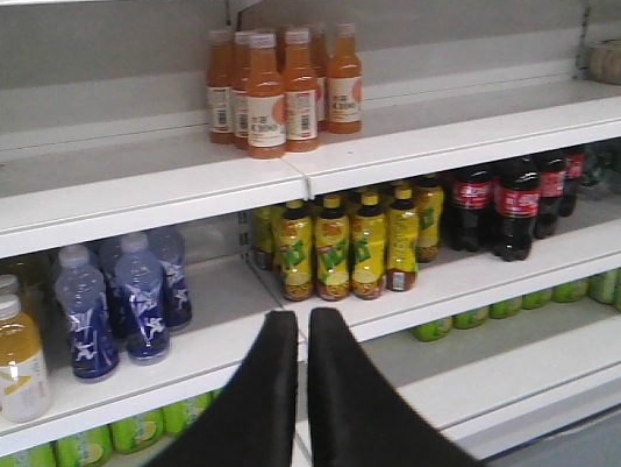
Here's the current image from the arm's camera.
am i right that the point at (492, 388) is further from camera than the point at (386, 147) yes
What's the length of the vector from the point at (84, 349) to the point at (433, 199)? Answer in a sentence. Measured point to point, the point at (84, 349) and the point at (433, 199) are 68.1cm apart.
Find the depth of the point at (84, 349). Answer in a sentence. The point at (84, 349) appears at a camera distance of 88.1cm.
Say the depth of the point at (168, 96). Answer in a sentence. Measured from the camera, the point at (168, 96) is 105.5cm away.
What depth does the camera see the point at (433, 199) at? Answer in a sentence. The camera sees the point at (433, 199) at a depth of 113.4cm.
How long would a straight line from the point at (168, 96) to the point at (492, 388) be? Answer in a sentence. The point at (168, 96) and the point at (492, 388) sit about 89.8cm from each other.
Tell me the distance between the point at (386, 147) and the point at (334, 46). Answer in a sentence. The real-world distance between the point at (386, 147) and the point at (334, 46) is approximately 22.0cm.
